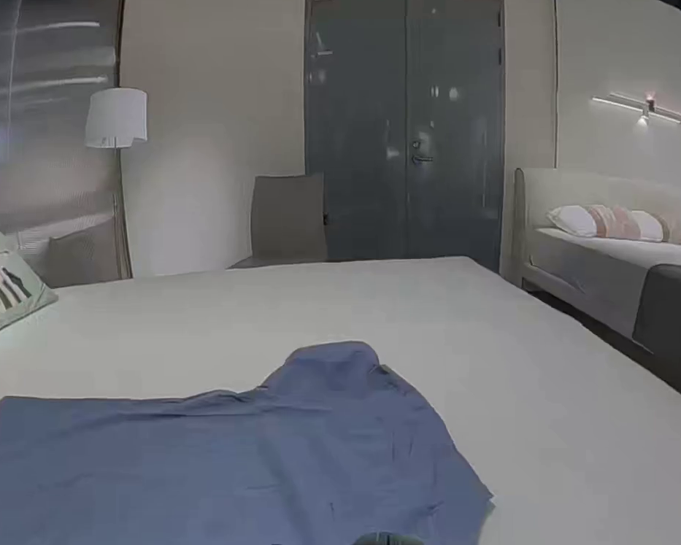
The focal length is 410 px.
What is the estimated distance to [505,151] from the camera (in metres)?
2.94

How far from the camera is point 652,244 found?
2229 millimetres

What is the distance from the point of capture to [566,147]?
2.90 m

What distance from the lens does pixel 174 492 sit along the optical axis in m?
0.33

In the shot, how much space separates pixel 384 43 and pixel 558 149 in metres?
1.54

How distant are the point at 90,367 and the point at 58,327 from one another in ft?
1.31

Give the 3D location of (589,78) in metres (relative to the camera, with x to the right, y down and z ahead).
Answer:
(1.907, -1.686, 2.776)

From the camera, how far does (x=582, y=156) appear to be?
290.7cm

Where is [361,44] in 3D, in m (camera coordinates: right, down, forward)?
(0.101, -1.663, 2.778)

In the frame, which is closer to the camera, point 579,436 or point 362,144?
point 579,436

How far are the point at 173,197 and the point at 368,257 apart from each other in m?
1.50

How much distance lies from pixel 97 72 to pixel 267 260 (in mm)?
2000

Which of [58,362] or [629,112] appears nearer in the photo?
[58,362]

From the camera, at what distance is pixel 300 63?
2788mm

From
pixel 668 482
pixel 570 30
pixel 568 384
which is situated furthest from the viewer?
pixel 570 30

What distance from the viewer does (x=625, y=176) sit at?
2921 millimetres

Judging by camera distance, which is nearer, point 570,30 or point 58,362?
point 58,362

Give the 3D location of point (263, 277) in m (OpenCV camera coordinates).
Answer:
(-0.237, 0.011, 1.270)

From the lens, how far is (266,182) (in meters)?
2.16

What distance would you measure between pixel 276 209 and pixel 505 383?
69.43 inches

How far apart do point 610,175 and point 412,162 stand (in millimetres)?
1669

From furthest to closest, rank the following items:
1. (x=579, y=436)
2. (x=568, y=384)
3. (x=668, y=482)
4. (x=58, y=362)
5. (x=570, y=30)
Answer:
1. (x=570, y=30)
2. (x=58, y=362)
3. (x=568, y=384)
4. (x=579, y=436)
5. (x=668, y=482)

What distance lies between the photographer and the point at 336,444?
397 mm
